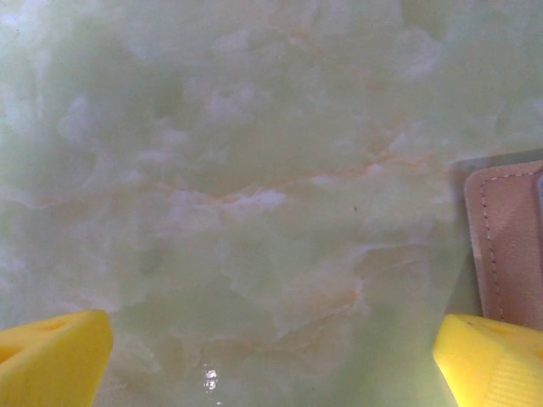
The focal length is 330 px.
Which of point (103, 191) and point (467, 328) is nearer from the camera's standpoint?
point (467, 328)

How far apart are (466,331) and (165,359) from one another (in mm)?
83

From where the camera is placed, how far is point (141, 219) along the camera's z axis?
103 mm

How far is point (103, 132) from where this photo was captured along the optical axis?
0.105m

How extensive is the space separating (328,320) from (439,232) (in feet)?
0.131

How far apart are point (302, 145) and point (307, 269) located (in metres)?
0.036

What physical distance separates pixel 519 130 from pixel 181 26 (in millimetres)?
103

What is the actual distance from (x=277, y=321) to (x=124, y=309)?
4.8 cm

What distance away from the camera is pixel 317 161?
3.83 inches

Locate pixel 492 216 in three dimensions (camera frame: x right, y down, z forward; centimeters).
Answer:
(6.1, 0.4, 9.2)

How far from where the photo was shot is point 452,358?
0.279 feet

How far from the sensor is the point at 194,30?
10.2 centimetres

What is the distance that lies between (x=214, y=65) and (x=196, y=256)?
2.30 inches

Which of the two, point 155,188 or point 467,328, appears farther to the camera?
point 155,188

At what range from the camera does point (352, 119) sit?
97 mm

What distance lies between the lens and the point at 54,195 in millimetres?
106

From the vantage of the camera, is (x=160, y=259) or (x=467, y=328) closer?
(x=467, y=328)

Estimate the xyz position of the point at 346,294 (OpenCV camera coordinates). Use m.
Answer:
(0.022, 0.026, 0.096)

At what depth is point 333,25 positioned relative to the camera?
3.86 inches

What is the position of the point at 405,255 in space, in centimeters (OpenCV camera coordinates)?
(3.8, 1.5, 9.4)

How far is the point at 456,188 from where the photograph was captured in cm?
9.3
